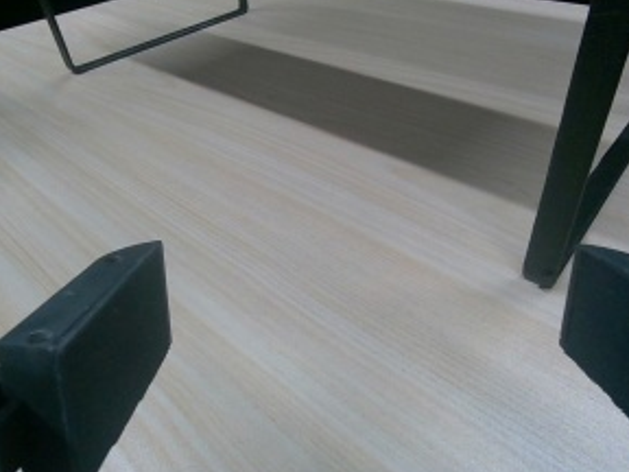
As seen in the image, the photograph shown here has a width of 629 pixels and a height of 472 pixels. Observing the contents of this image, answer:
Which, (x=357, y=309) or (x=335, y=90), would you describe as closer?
(x=357, y=309)

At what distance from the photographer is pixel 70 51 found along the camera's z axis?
24.10 inches

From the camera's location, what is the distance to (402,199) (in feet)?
1.062

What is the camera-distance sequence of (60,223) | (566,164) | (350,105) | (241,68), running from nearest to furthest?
(566,164), (60,223), (350,105), (241,68)

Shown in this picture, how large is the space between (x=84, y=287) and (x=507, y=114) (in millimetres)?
408

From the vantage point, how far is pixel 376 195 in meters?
0.330

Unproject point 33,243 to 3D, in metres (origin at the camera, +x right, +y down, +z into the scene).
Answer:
(-0.185, 0.005, 0.314)

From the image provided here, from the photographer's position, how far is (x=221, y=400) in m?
0.216

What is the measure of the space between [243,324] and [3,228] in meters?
0.201

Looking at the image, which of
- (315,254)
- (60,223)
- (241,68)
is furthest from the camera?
(241,68)

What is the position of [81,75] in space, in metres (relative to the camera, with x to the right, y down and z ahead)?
(-0.269, -0.186, 0.548)

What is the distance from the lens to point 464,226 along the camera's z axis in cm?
29.9

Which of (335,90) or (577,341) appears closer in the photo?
(577,341)

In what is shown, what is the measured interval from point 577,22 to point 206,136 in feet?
1.613

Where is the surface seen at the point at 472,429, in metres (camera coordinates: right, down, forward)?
(0.066, 0.081, 0.198)

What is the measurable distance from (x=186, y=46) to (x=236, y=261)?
42.1 centimetres

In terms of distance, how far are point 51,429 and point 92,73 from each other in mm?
576

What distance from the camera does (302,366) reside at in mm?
228

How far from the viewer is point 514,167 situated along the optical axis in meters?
0.346

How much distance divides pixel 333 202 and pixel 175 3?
0.617 m

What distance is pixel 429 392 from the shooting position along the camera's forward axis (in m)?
0.212

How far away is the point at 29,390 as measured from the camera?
62mm

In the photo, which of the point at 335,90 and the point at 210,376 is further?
the point at 335,90
